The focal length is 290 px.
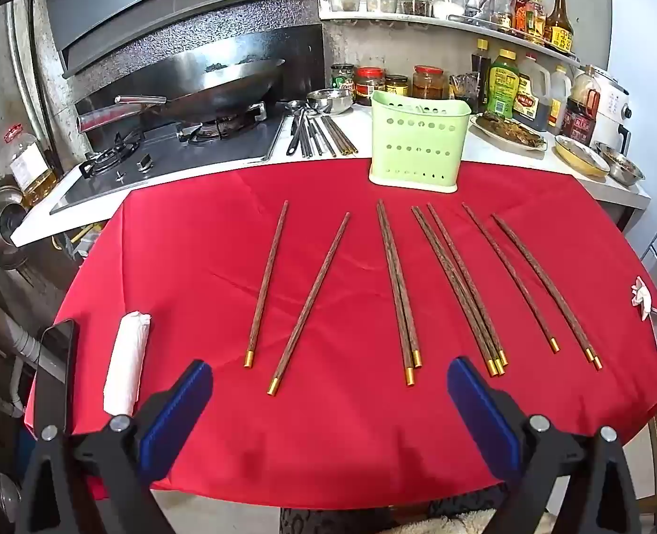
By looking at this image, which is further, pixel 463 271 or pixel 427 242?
pixel 427 242

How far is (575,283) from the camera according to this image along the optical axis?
11.20 inches

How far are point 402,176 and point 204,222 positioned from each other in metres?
0.31

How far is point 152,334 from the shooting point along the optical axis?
27.7cm

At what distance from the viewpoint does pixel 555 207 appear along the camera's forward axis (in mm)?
393

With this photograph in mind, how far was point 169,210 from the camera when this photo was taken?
438 mm

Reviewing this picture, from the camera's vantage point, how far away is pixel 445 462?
0.18m

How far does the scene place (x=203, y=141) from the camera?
2.023 feet

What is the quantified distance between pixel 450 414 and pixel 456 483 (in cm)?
6.2

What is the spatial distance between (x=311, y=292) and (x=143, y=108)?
512 mm

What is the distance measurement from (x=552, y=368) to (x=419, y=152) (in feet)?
1.08

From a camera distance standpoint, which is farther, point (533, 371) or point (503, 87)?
point (503, 87)

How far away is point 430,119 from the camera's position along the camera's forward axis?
341 mm

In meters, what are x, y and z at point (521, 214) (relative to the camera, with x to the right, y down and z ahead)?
(0.305, -0.087, 0.381)

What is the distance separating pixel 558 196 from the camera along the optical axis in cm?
41.7

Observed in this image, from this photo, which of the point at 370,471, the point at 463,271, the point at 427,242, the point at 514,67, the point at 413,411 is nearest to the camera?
the point at 370,471

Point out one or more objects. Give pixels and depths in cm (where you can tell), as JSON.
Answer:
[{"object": "pale green holder", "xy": [417, 146], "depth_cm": 37.8}, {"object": "dark phone", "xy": [56, 369]}, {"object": "chopsticks", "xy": [399, 290], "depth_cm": 29.6}, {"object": "rolled white napkin", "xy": [127, 360], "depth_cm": 22.4}, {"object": "wok", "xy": [215, 86], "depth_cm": 45.7}, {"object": "red tablecloth", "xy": [353, 445], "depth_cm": 19.9}]

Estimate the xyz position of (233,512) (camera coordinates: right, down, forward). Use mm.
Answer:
(-282, 713, 592)
